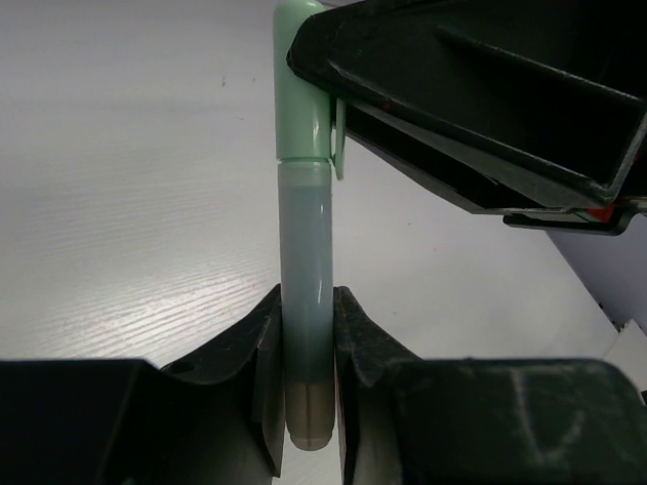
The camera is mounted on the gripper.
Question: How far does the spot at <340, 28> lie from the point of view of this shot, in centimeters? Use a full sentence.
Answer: The camera is separated from the spot at <340, 28> by 9.2 cm.

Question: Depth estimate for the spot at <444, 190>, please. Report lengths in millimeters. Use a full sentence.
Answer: The range from the camera to the spot at <444, 190> is 136 mm.

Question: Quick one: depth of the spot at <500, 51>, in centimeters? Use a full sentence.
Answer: Along the camera's viewing axis, the spot at <500, 51> is 9.1 cm out.

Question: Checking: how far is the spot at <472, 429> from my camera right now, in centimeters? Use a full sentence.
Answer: The spot at <472, 429> has a depth from the camera of 3.1 cm.

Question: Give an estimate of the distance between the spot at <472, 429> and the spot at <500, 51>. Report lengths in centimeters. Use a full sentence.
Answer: Going straight from the spot at <472, 429> to the spot at <500, 51> covers 8.9 cm.

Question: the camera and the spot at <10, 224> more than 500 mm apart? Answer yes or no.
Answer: No.

